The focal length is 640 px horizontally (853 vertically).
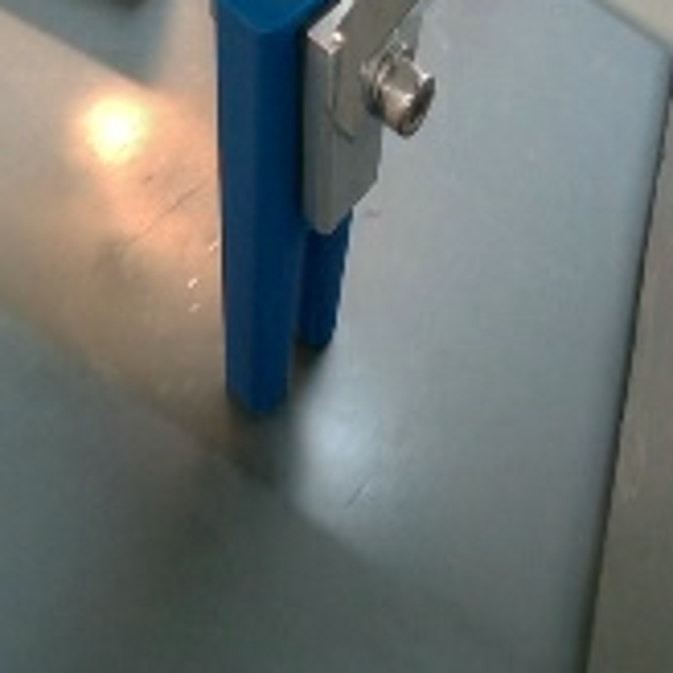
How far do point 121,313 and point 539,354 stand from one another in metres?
0.134

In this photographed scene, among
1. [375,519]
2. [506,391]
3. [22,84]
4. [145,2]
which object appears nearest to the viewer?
[375,519]

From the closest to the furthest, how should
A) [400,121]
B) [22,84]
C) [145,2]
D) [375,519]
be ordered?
[400,121] < [375,519] < [22,84] < [145,2]

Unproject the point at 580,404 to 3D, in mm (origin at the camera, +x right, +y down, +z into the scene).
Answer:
(75, 15, 208)

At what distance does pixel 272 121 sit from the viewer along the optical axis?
0.123 m

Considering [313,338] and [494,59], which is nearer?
[313,338]

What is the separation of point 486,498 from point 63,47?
19.9 cm

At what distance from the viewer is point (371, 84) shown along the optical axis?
11.3 centimetres

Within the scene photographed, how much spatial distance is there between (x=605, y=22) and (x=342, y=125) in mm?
221

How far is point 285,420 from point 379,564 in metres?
0.040

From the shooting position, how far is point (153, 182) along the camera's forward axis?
21.9 cm

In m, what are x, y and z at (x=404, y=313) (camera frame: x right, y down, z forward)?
(0.022, -0.006, 0.212)

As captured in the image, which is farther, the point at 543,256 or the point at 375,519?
the point at 543,256

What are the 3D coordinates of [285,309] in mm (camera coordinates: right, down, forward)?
(-13, -5, 166)

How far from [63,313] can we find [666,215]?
203 mm

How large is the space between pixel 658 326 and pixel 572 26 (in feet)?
0.422

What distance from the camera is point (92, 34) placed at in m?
0.245

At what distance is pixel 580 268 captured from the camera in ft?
0.758

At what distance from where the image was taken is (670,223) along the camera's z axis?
0.227 metres

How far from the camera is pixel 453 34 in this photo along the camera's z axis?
275 mm

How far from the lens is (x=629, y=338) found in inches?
8.72

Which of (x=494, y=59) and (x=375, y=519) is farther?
(x=494, y=59)

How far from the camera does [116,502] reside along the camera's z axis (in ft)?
0.555
